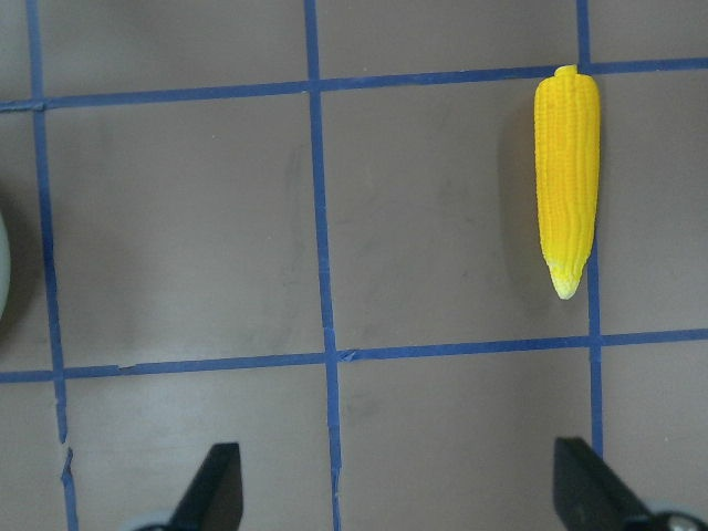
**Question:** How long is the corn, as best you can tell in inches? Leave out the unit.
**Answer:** 7.5

